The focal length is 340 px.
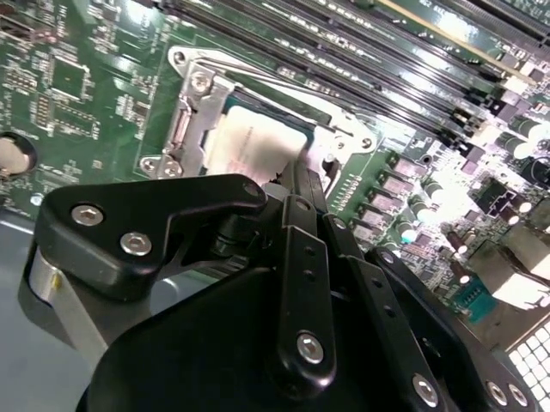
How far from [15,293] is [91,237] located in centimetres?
13.4

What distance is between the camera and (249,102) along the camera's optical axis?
153 mm

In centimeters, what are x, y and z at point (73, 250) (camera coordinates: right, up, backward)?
(-4.1, -1.0, -6.8)

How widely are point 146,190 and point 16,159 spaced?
0.418ft

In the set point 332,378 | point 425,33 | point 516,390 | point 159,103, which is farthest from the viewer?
point 159,103

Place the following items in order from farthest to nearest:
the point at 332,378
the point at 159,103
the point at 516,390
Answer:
the point at 159,103
the point at 516,390
the point at 332,378

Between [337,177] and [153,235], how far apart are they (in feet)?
0.357

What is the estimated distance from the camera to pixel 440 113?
154 mm

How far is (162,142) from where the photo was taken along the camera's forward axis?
6.66 inches

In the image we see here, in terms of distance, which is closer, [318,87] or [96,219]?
[96,219]

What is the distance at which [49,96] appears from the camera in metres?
0.160

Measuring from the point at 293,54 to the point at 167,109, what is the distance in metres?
0.064

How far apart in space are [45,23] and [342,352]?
0.568ft

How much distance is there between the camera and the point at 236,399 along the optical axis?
0.188 feet

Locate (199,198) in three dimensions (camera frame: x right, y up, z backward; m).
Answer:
(-0.021, 0.001, -0.098)

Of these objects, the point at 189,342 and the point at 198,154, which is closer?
the point at 189,342

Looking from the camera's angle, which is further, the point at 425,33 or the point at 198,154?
the point at 198,154

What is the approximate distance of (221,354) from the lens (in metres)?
0.064

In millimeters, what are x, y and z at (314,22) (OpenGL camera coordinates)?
(16, 74, -138)

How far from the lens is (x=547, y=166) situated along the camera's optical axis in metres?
0.156

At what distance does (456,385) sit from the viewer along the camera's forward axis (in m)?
0.087

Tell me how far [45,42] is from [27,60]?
0.044ft

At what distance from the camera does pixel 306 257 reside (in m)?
0.092
